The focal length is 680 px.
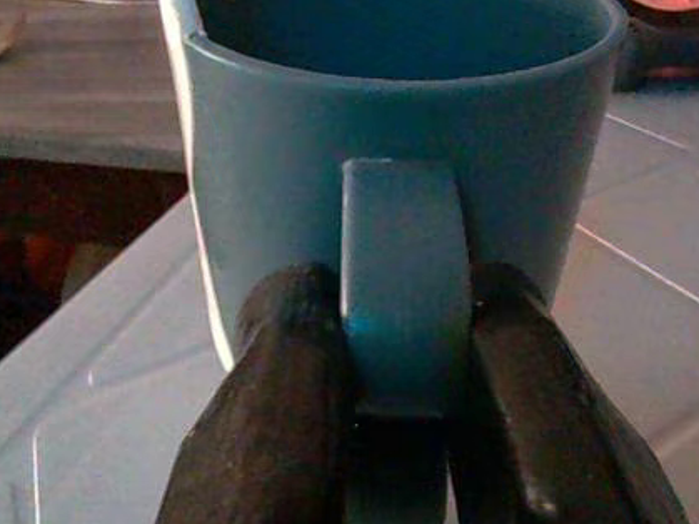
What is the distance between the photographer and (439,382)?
0.074 meters

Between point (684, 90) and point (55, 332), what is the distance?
363 millimetres

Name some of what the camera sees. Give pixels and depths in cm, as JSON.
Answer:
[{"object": "blue ceramic mug", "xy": [394, 147], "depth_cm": 8.7}]

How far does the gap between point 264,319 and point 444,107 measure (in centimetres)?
3.5

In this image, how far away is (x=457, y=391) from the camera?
7.5 centimetres

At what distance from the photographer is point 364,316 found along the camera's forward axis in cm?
7.3

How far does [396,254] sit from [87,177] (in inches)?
14.03

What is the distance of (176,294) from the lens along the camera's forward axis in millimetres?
228

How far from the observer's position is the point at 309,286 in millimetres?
82

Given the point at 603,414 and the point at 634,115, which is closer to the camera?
the point at 603,414

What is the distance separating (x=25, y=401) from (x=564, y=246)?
0.482ft

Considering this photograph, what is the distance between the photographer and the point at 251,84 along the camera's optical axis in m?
0.089

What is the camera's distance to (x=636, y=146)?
1.089ft

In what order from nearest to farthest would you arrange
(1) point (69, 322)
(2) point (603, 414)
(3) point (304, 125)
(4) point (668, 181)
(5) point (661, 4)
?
(2) point (603, 414) → (3) point (304, 125) → (1) point (69, 322) → (4) point (668, 181) → (5) point (661, 4)

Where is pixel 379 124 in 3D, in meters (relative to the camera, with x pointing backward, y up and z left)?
(-0.085, 0.017, -0.004)

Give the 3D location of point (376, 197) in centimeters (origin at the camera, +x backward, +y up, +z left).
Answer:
(-8.2, 0.8, -0.3)

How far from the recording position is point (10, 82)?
51.0cm

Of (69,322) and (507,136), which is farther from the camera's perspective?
(69,322)
